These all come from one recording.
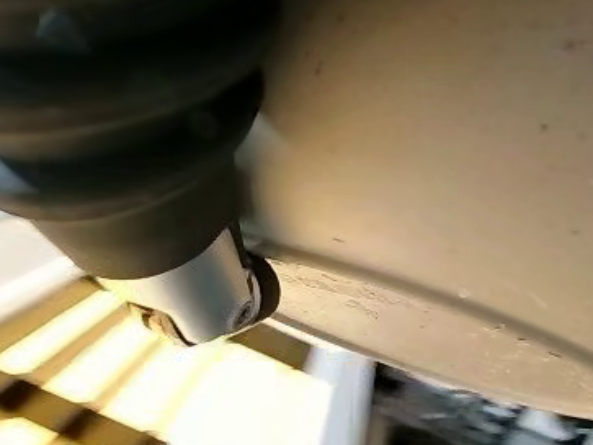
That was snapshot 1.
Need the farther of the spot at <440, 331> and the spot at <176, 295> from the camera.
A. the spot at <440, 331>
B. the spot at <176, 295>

A. the spot at <440, 331>

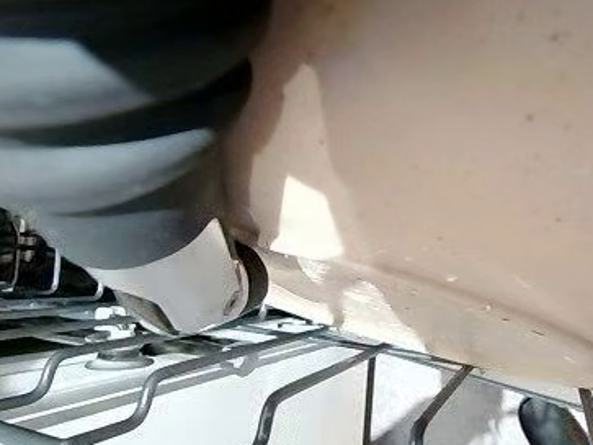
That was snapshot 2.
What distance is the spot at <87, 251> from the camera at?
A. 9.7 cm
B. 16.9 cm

A. 9.7 cm

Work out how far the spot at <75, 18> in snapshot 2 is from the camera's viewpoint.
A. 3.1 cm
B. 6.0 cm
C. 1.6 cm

B. 6.0 cm

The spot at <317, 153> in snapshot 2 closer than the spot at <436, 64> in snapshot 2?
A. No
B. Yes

A. No

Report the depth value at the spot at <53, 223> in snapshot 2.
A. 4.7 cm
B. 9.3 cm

B. 9.3 cm

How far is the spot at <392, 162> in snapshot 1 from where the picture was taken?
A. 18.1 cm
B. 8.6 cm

B. 8.6 cm

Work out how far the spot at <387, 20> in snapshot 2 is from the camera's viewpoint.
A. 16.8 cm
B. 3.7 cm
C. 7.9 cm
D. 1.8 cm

C. 7.9 cm

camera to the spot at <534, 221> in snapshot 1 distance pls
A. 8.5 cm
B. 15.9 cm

A. 8.5 cm

